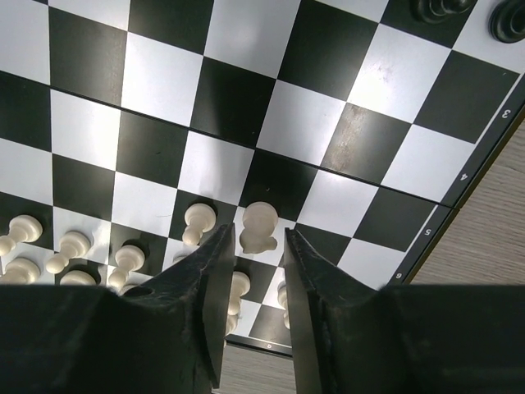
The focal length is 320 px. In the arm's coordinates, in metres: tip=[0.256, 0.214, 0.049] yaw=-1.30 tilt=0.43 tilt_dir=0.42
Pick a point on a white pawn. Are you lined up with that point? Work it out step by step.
White pawn: pixel (25, 227)
Where the gripper would land: (257, 235)
Gap right in the picture ≈ -0.126 m
Gap up in the picture ≈ -0.008 m, after correcting for the viewing angle (in raw pixels, the point is above the landing spot)
Picture right, in the arm's axes = (cos(yaw), sin(yaw)) = (cos(-1.30), sin(-1.30)) = (0.267, -0.964)
Picture up, in the arm's axes = (-sin(yaw), cos(yaw)) = (0.964, 0.267)
Move = gap right × picture right + gap up × picture up = -0.126 × (0.267, -0.964) + (-0.008) × (0.964, 0.267) = (-0.041, 0.119) m
Target = tip + move = (0.256, 0.214) + (-0.041, 0.119) = (0.215, 0.333) m
Length of the move = √((-0.041)² + 0.119²) = 0.126 m
Lined up (within 0.02 m)? 0.126 ≥ 0.02, so no
